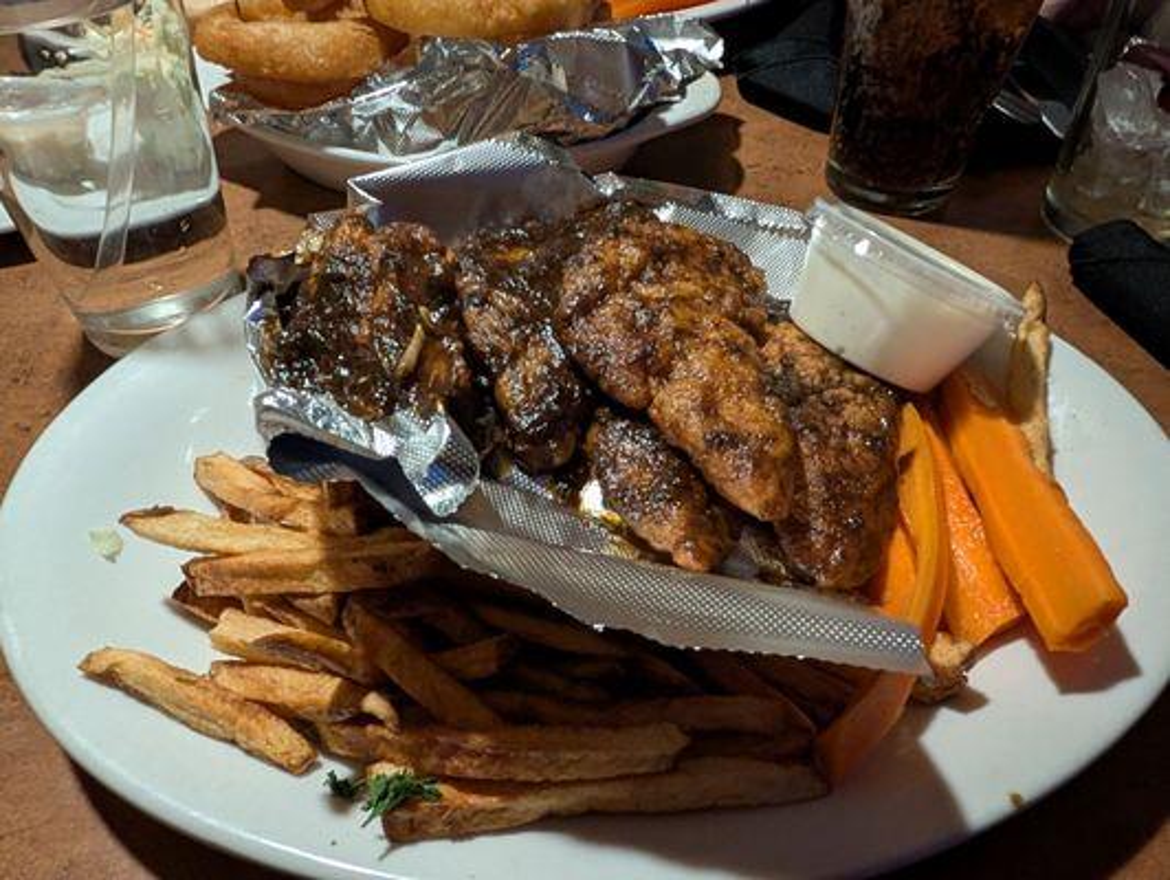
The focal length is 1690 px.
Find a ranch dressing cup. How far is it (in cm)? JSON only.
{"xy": [893, 300], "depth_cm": 46.3}
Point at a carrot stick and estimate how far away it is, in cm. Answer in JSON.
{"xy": [900, 603], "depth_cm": 42.4}
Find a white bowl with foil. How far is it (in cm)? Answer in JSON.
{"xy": [372, 161], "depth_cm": 61.0}
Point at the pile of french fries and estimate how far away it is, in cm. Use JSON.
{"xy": [451, 672], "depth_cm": 40.8}
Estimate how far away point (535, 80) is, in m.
0.62
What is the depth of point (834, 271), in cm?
47.5
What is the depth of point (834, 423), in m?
0.45
